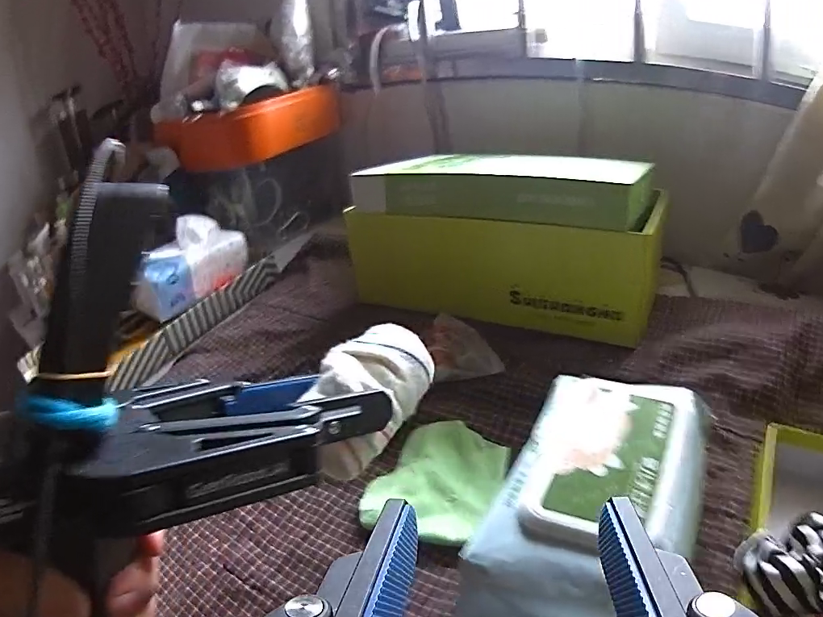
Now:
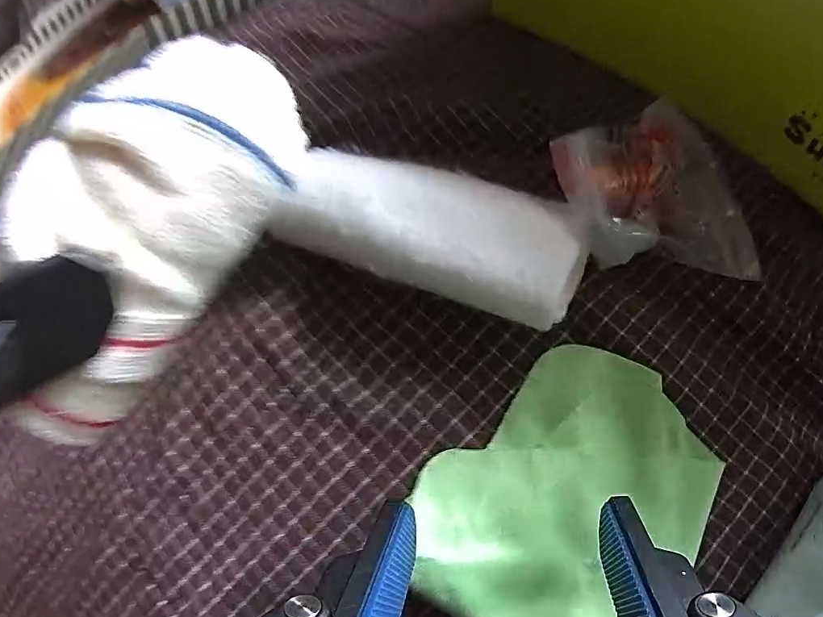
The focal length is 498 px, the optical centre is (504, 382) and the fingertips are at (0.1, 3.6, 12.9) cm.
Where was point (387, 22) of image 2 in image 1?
[306, 318]
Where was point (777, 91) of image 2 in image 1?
[496, 283]
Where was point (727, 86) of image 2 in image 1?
[475, 293]
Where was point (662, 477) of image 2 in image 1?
[476, 460]
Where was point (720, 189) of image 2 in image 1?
[477, 340]
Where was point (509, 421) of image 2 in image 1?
[400, 460]
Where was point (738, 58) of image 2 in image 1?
[473, 277]
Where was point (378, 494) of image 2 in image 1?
[348, 503]
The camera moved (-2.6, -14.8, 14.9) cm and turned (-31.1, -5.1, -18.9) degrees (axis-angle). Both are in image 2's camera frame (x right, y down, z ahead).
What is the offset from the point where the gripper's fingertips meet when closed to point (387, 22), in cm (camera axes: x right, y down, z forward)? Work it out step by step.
Same point in image 1: (306, 318)
Lens distortion: too large to triangulate
Estimated depth ~ 20.4 cm
Right of the camera ~ -6.1 cm
Down from the camera ~ -18.8 cm
Offset = (right, down, depth) - fingertips = (-6.1, -18.8, 20.4) - (0.1, 3.6, 12.9) = (-6.2, -22.4, 7.5) cm
Is that point where the fingertips would close? no
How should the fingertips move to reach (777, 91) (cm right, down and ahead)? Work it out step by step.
Same point in image 1: (496, 283)
Lens distortion: too large to triangulate
Estimated depth ~ 15.3 cm
Right of the camera ~ 11.0 cm
Down from the camera ~ -11.8 cm
Offset = (right, down, depth) - fingertips = (11.0, -11.8, 15.3) - (0.1, 3.6, 12.9) = (10.9, -15.4, 2.4) cm
Is that point where the fingertips would close? no
